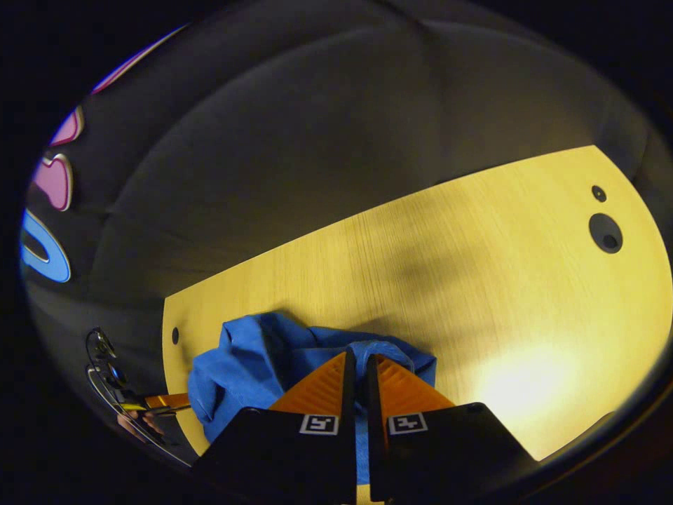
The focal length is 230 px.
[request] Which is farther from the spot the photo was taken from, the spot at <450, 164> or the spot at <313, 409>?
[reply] The spot at <450, 164>.
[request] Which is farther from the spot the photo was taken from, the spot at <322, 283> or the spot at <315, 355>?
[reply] The spot at <322, 283>.
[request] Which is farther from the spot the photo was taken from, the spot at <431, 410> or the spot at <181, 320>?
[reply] The spot at <181, 320>.
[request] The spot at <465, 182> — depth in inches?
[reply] 9.4 inches.
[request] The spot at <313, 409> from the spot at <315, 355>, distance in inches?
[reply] 5.3 inches.
